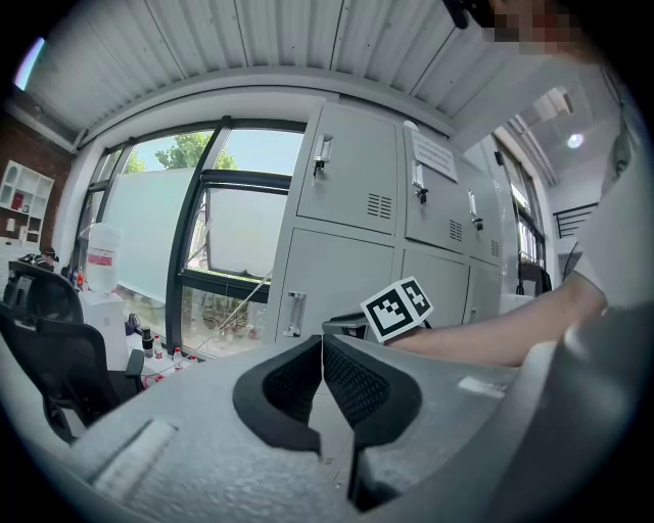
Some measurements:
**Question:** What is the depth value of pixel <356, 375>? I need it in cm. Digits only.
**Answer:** 7.0

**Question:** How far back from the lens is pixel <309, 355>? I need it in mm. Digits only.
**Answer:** 87

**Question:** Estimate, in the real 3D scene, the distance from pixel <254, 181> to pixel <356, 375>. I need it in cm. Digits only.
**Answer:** 130.4

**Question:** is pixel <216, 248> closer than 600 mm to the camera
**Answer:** no

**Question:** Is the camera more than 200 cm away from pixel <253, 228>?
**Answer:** no

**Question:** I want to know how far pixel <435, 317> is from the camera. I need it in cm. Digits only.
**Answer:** 38.6

